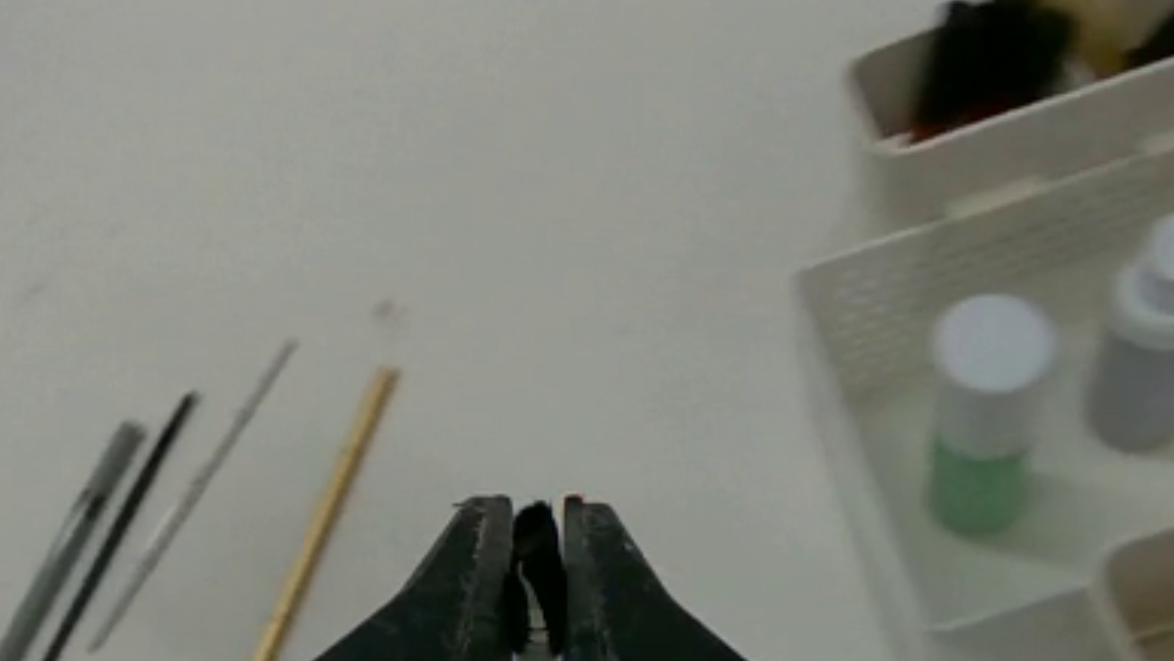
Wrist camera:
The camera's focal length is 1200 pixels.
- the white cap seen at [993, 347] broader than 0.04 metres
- no
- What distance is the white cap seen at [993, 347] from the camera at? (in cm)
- 31.9 centimetres
